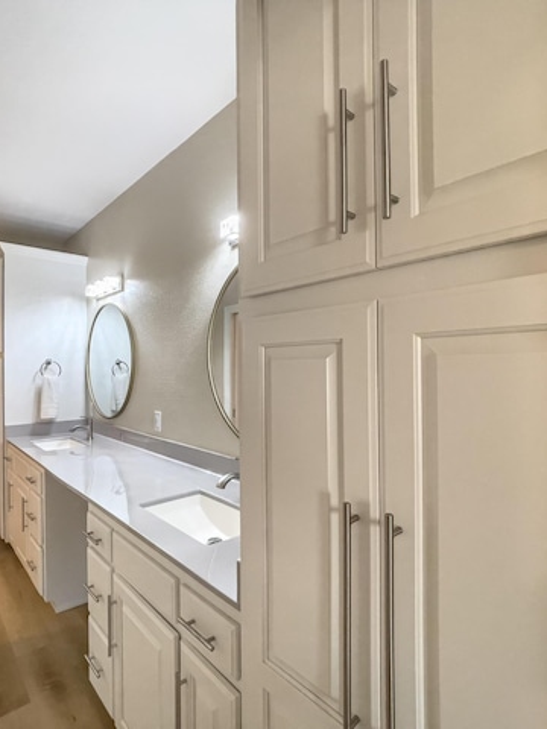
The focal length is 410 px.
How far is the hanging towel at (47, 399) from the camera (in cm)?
332.0
